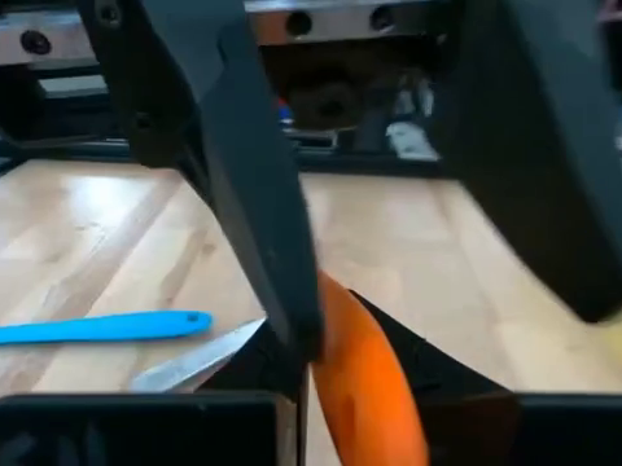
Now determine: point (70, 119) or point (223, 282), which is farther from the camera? point (223, 282)
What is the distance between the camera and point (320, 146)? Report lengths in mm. about 434mm
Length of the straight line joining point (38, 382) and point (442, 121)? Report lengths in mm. about 207mm
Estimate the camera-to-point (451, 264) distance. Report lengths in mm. about 293mm
